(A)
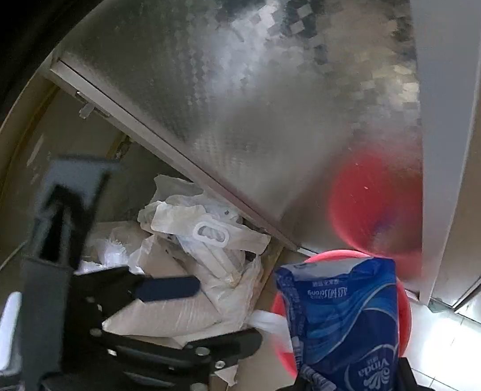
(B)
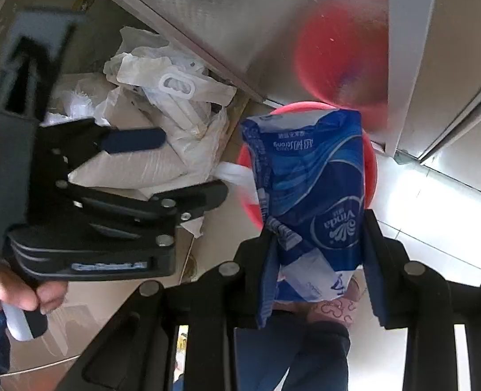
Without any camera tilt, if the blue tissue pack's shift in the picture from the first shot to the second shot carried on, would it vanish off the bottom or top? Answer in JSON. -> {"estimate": "top"}
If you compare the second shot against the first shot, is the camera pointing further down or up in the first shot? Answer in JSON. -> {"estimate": "up"}
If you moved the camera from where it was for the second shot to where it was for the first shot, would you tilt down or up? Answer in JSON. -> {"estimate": "up"}
